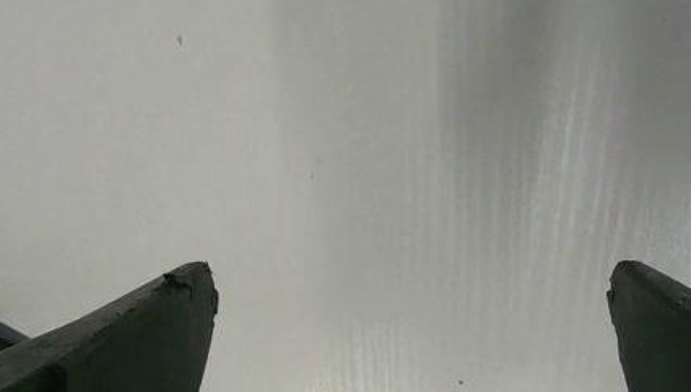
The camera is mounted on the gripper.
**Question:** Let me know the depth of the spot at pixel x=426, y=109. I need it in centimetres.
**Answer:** 23.6 cm

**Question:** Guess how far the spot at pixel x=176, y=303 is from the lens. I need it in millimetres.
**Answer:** 130 mm

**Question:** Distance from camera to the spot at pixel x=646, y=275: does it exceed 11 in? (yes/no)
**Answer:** no

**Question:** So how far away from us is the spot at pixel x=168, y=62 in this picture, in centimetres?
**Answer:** 30.8 cm

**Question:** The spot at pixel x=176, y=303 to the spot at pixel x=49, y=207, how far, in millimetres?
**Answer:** 306 mm

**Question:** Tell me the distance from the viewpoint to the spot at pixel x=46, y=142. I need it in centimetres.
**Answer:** 38.6 cm

